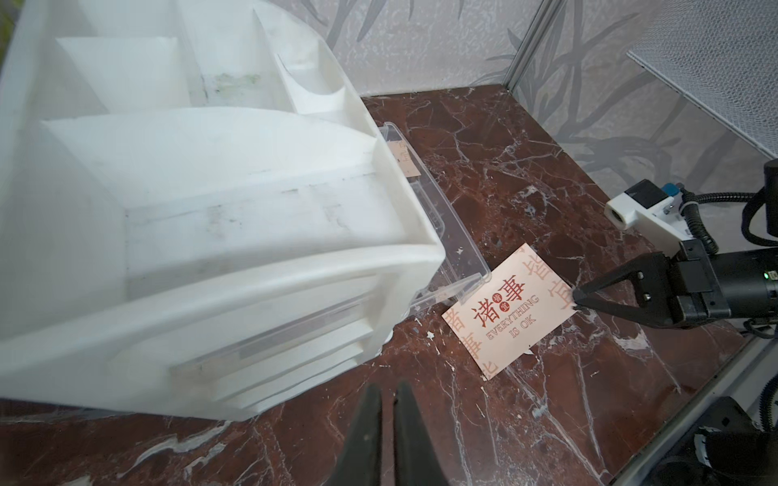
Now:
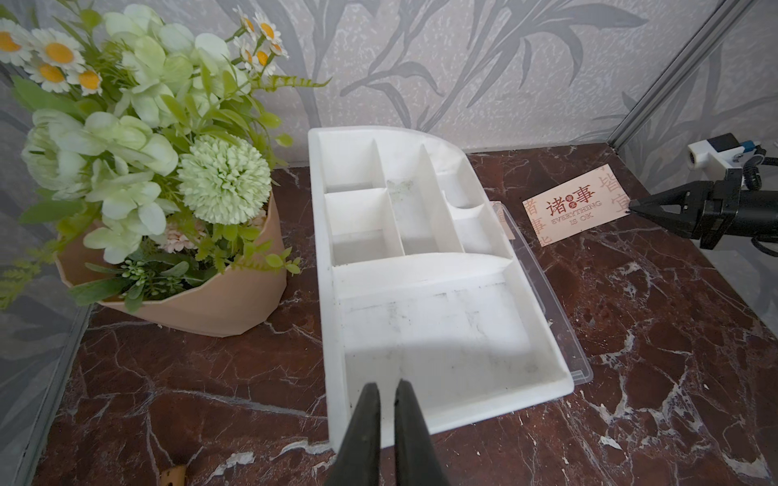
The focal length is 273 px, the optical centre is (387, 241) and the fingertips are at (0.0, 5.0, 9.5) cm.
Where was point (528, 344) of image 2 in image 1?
[402, 231]
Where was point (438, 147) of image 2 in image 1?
[279, 19]
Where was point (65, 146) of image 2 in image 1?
out of view
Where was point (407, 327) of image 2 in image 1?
[235, 231]
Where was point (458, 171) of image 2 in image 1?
[319, 64]
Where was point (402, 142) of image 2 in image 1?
[225, 8]
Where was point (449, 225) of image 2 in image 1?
[287, 96]
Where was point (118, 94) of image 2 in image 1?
out of view
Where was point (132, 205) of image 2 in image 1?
out of view
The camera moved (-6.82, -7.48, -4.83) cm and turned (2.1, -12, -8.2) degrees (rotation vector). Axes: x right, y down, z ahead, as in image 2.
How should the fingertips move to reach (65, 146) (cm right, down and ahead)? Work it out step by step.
Match in image 1: out of view, so can't triangulate
Depth by eye ≈ 15.1 cm
Right of the camera ≈ -17.9 cm
Down from the camera ≈ -5.0 cm
Offset = (right, down, depth) − fingertips = (-17.9, -5.0, 15.1) − (0.0, 5.0, 9.5) = (-17.9, -10.0, 5.6) cm
Between the fingers? no
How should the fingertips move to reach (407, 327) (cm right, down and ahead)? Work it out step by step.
Match in image 1: (235, 231)
Lens distortion: small
Corrected for the turn = (235, 231) rotated by (-2.1, 12, 8.2) degrees = (305, 226)
Disparity in x = 305 − 407 = -102 px
Pixels from centre = 305 − 387 = -82 px
Depth = (focal length × move right − pixels from centre × move ahead) ÷ disparity = (273 × (-6.82) − (-82) × (-4.83)) ÷ (-102) = (-1861.86 − 396.06) ÷ (-102) = -2257.92 ÷ (-102) = 22.1 cm
Right of the camera ≈ 1.6 cm
Down from the camera ≈ 6.5 cm
Offset = (right, down, depth) − fingertips = (1.6, 6.5, 22.1) − (0.0, 5.0, 9.5) = (1.6, 1.5, 12.6) cm
Between the fingers? no
